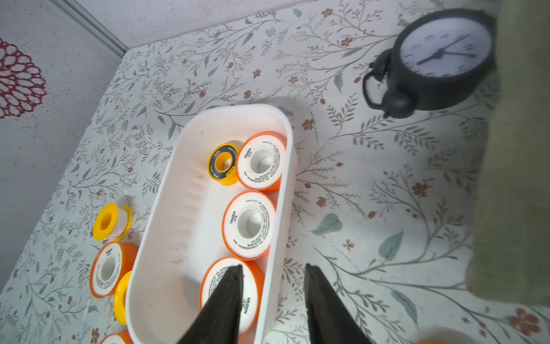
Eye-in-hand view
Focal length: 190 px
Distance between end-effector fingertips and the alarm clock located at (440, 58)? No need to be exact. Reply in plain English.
The alarm clock located at (440, 58) lies roughly 25 centimetres from the fingertips.
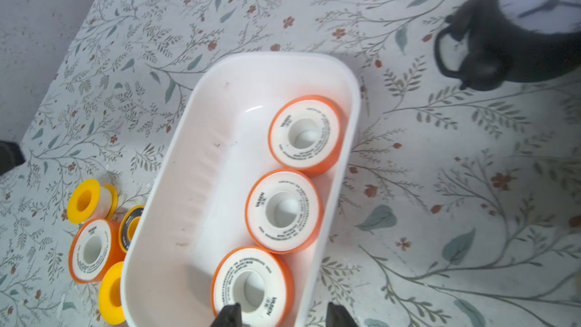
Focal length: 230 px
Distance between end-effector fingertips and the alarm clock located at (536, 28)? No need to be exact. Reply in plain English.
The alarm clock located at (536, 28) lies roughly 27 centimetres from the fingertips.
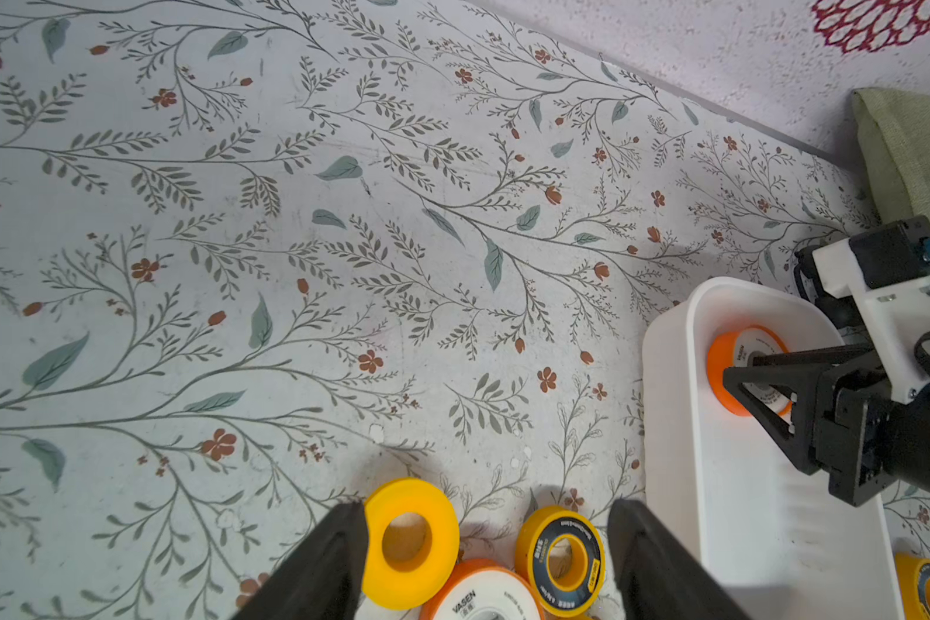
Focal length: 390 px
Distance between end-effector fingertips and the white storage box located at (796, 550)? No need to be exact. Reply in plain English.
The white storage box located at (796, 550) lies roughly 35 centimetres from the fingertips.
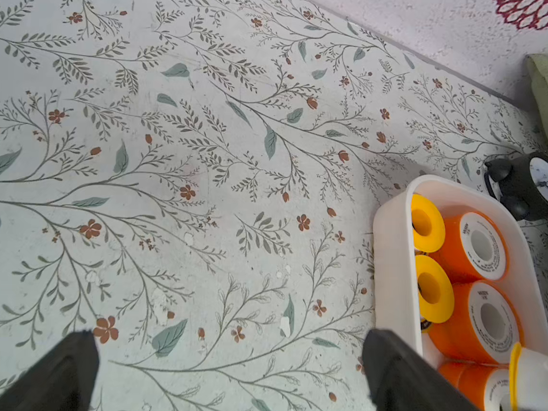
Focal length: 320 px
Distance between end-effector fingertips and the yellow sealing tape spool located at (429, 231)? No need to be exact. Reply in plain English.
The yellow sealing tape spool located at (429, 231) lies roughly 31 centimetres from the fingertips.
